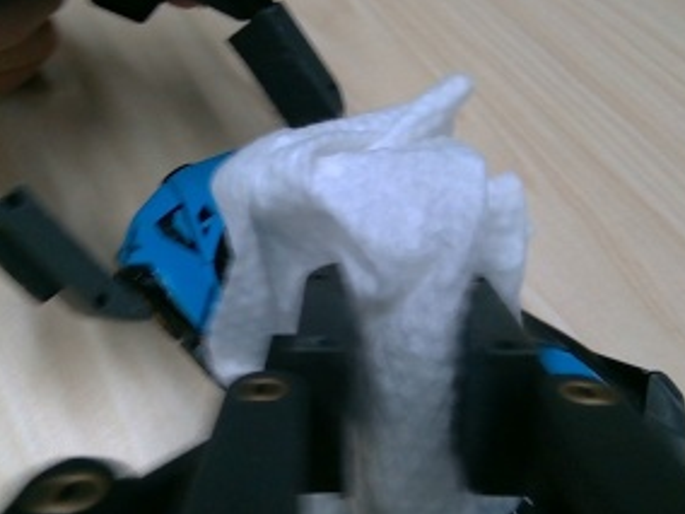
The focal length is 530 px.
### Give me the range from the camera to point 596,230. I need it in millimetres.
178 mm.

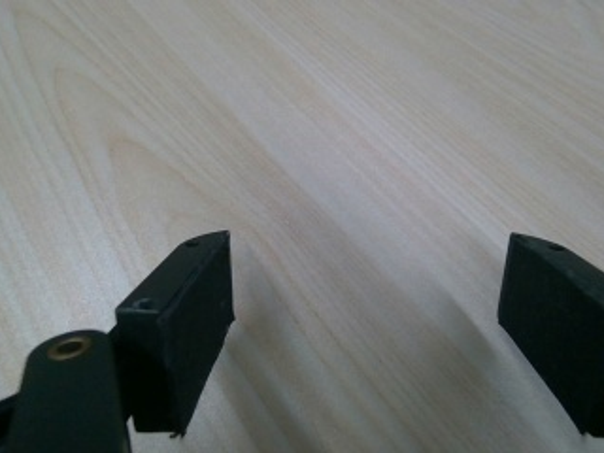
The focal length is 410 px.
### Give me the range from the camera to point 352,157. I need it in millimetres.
133 mm.

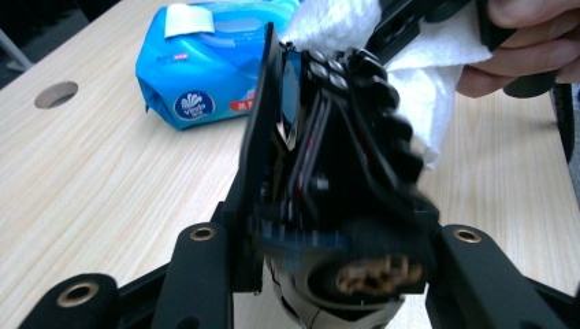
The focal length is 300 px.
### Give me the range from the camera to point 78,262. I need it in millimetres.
217 mm.

